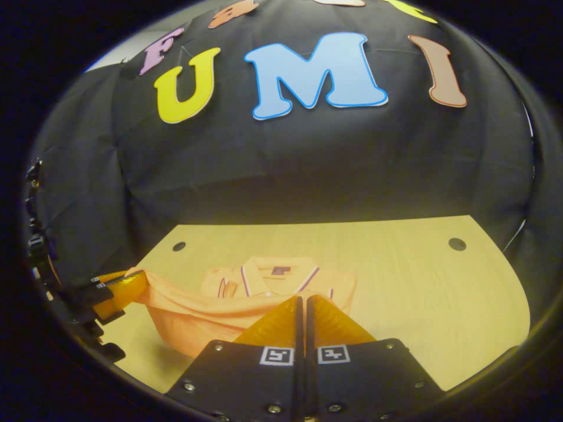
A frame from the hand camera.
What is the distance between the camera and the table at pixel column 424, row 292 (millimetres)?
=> 235 mm.
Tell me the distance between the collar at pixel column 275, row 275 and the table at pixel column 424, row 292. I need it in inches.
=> 11.7 in.
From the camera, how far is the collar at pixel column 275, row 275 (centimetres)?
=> 35.9 cm.
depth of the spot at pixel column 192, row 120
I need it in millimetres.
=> 483 mm.
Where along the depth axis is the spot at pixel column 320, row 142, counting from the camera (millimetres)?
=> 421 mm.
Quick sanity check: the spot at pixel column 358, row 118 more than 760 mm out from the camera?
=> No.
